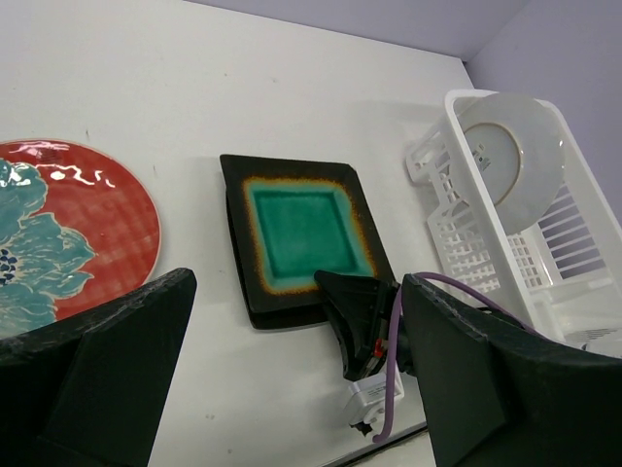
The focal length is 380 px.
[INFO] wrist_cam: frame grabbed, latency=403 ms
<question>Identify whichever of the red plate at (68, 234) and the teal plate at (302, 229) lies farther from the camera. Return JSON.</question>
<answer>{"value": "teal plate"}</answer>
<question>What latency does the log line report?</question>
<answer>The log line reports a latency of 403 ms.</answer>
<question>Say the depth of point (266, 433). In millimetres, please. Return JSON.</question>
<answer>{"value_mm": 415}</answer>
<question>How far is the rack at (457, 224) from me, looking through this camera in millimetres? Return JSON.</question>
<answer>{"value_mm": 571}</answer>
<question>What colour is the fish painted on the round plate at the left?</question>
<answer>It's a teal flower, not a fish.</answer>
<question>How far would I have to move to get from the red plate at (68, 234) to point (442, 32) in a straight line in millimetres? Return JSON.</question>
<answer>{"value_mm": 817}</answer>
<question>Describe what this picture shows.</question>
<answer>Dark gripper fingers reach over a white tabletop holding a round red plate with a flower, a square dark plate with a green centre, and a white dish rack.</answer>
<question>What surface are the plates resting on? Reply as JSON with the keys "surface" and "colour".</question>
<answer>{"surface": "tabletop", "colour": "white"}</answer>
